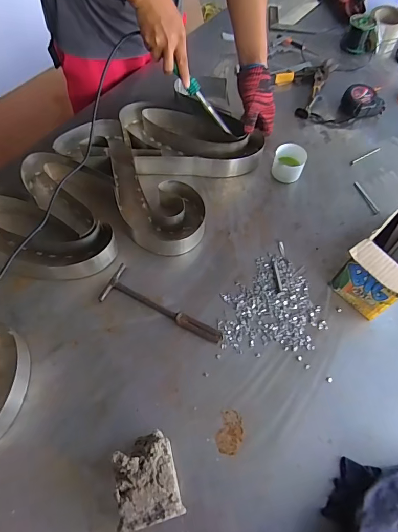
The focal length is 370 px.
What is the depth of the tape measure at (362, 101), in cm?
90.5
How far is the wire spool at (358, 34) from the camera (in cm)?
105.7
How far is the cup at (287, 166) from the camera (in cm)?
79.8
